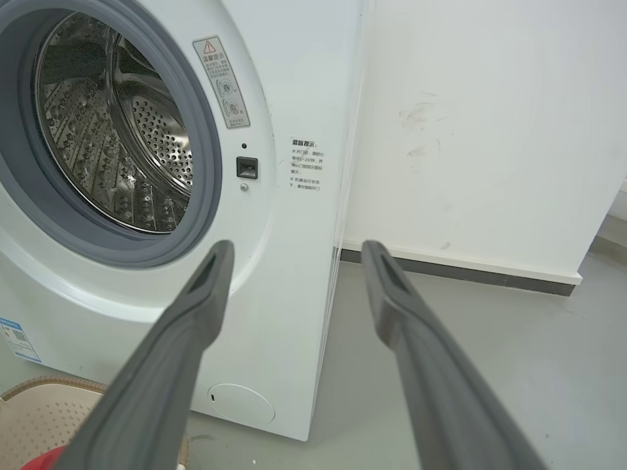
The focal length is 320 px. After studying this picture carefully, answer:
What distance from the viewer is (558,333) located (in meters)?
0.829

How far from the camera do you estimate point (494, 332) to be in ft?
2.692

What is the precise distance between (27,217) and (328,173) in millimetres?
440

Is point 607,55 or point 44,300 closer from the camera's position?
point 44,300

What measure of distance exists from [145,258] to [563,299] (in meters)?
1.095

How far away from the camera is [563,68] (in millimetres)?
714

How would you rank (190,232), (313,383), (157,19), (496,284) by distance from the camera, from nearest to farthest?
(157,19), (190,232), (313,383), (496,284)

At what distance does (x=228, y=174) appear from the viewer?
0.334 meters

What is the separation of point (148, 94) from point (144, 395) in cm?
78.8

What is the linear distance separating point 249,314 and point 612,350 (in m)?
0.910

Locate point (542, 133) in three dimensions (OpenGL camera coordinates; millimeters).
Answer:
(545, 243, -781)

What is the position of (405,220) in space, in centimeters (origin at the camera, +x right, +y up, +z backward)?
(26.1, 4.3, -93.8)

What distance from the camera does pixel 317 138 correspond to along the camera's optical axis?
28.1 cm

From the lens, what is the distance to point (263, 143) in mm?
310

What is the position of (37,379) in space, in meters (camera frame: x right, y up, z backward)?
(-0.404, -0.213, -0.430)

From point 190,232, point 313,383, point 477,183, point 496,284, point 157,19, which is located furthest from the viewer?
point 496,284

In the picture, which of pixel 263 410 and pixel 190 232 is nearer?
pixel 190 232

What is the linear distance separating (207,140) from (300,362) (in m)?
0.303

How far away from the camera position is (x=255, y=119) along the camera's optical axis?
300 millimetres

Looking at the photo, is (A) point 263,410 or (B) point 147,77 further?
(B) point 147,77

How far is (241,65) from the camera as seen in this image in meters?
0.277

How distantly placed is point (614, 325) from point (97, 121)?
54.16 inches

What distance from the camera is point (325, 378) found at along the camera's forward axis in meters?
0.659
